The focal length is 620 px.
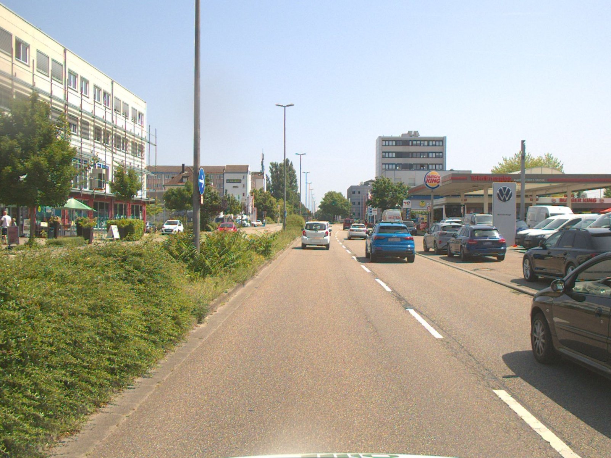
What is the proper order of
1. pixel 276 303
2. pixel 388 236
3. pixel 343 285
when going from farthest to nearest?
pixel 388 236, pixel 343 285, pixel 276 303

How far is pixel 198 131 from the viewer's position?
1420 cm

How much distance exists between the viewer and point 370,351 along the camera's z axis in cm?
763

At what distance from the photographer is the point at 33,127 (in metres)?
30.1

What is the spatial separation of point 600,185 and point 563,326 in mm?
66365

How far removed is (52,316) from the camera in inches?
155

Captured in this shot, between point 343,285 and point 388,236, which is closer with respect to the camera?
point 343,285

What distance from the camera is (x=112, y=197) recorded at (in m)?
59.3

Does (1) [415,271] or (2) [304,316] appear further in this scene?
(1) [415,271]

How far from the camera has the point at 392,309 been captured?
11546mm

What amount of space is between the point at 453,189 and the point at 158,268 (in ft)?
233

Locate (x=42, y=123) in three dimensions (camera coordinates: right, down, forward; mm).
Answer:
(-12768, -4894, 30220)

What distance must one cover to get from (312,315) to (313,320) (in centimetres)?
49

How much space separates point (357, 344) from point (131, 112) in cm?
6171

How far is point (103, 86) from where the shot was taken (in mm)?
56857

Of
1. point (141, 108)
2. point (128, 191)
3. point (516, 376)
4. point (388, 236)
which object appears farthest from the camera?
point (141, 108)

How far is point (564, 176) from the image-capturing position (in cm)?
6045

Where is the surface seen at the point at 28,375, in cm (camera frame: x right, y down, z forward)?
(-162, 82, 365)

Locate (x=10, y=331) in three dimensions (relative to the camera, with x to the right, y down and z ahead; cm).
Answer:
(-164, 54, 346)

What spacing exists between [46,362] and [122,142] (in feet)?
202

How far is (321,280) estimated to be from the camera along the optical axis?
56.0 feet

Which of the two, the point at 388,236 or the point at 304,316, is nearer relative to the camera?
the point at 304,316

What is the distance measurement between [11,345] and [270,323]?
6.36 m
